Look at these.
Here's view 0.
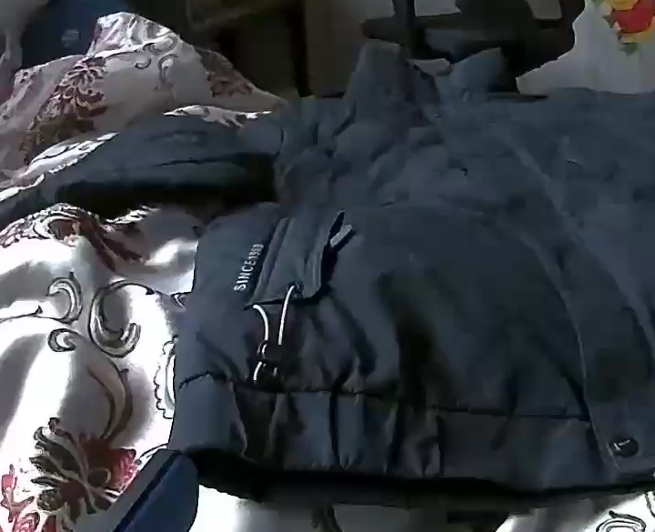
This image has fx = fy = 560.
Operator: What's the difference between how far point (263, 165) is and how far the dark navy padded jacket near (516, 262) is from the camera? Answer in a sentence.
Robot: Compared with the dark navy padded jacket near (516, 262), point (263, 165) is farther from the lens by 23.1 cm.
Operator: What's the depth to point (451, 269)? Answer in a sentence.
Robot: The camera is separated from point (451, 269) by 30.3 cm.
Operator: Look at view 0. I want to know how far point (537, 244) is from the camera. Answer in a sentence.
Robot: The scene depth at point (537, 244) is 36.7 cm.
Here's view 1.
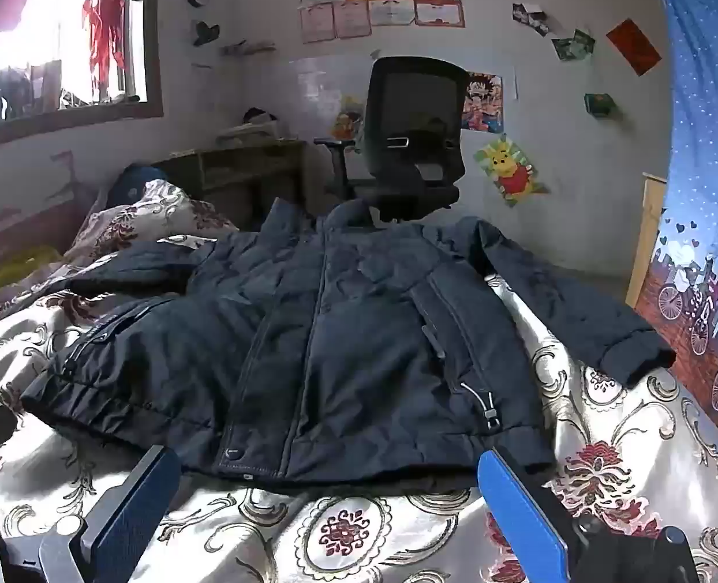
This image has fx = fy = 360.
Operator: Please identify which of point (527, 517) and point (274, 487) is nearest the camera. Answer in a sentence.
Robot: Depth-wise, of point (527, 517) and point (274, 487), the nearer is point (527, 517).
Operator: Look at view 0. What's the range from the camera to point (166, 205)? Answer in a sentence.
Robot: Relative to the camera, point (166, 205) sits at a depth of 47.1 cm.
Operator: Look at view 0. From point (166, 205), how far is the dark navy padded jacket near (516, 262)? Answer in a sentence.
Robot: A string stretched from point (166, 205) to the dark navy padded jacket near (516, 262) would measure 29.8 cm.
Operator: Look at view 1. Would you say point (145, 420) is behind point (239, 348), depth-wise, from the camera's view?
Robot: no
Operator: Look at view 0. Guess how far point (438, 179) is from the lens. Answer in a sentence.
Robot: The depth of point (438, 179) is 49.6 cm.
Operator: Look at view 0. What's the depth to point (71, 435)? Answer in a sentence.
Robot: Along the camera's viewing axis, point (71, 435) is 23.7 cm out.
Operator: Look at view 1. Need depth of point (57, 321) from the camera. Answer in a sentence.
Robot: Point (57, 321) appears at a camera distance of 34.2 cm.
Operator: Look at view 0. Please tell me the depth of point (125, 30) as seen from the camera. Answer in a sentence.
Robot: Point (125, 30) is at a depth of 86.8 cm.
